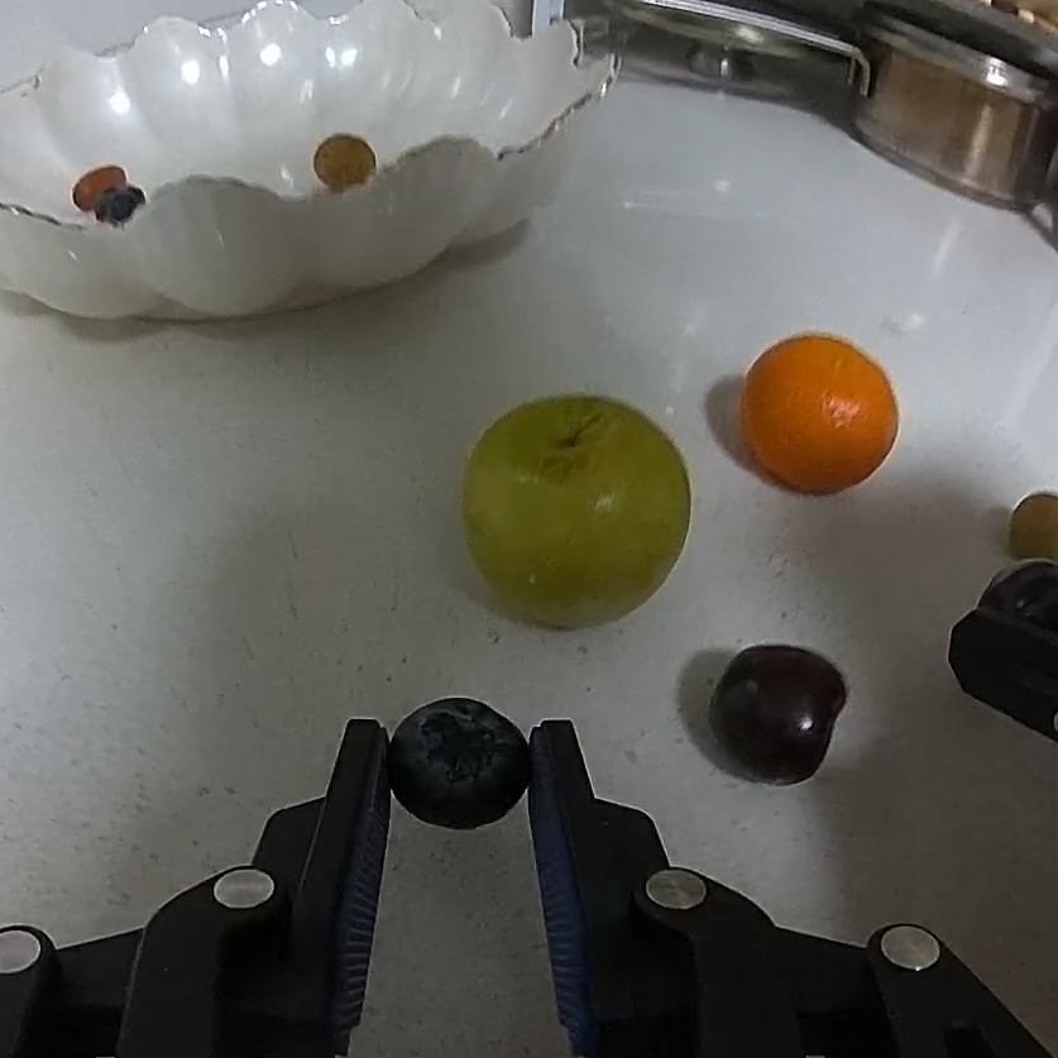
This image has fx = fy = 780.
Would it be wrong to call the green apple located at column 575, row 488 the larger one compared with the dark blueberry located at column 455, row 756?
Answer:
no
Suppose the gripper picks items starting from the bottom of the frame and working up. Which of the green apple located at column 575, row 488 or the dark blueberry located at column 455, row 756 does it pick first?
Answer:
the dark blueberry
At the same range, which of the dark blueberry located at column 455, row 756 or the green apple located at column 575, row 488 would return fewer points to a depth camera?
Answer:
the dark blueberry
